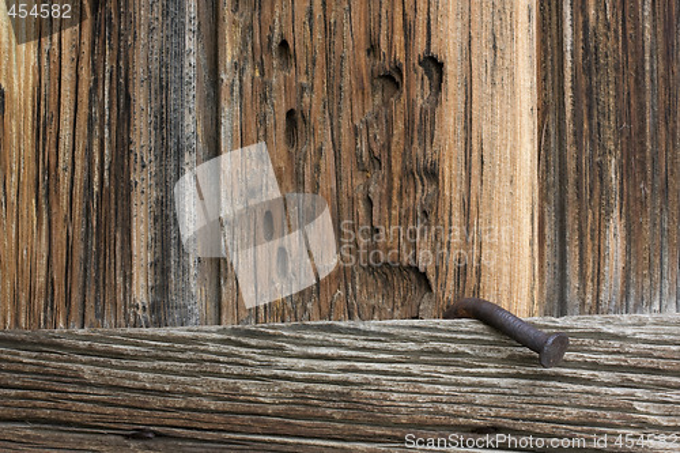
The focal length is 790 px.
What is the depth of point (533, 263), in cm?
26.5
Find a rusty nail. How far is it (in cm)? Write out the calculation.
Position in the image: (512, 328)
Edge pixels: (456, 302), (565, 351)
Size in the image = sqrt((565 - 456)^2 + (351 - 302)^2) = 120 px
Actual size ≈ 3.5 cm
Distance = focal length * actual size / size in the image = 790 * 3.5 / 120 = 23.0 cm
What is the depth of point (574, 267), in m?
0.269
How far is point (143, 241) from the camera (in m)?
0.260
